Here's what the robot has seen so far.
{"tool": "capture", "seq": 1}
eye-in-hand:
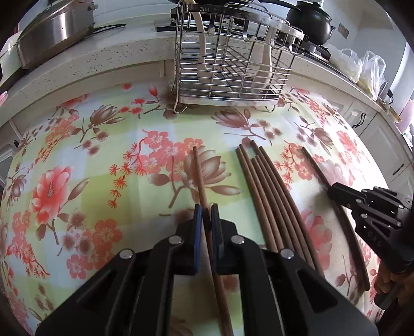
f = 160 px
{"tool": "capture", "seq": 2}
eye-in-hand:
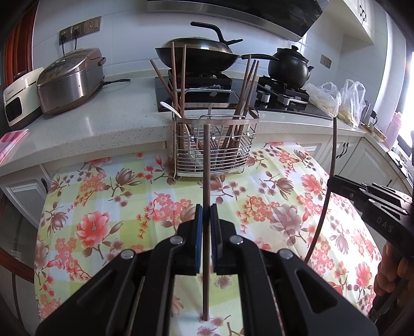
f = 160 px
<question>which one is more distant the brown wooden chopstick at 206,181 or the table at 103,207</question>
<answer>the table</answer>
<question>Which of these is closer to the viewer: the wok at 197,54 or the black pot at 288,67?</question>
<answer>the wok</answer>
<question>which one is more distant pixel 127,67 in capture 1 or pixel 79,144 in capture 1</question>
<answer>pixel 127,67 in capture 1</answer>
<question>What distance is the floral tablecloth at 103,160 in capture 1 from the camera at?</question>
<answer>15.2 cm</answer>
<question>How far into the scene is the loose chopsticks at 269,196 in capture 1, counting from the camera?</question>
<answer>15.0 cm</answer>
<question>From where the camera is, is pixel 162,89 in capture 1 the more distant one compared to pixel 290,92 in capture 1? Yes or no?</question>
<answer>no</answer>
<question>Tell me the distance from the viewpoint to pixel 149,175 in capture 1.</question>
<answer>15.0 cm</answer>
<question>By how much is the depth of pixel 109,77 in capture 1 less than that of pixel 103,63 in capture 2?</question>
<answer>25.5 cm</answer>
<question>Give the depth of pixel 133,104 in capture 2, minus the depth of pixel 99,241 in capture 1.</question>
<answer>28.9 cm</answer>
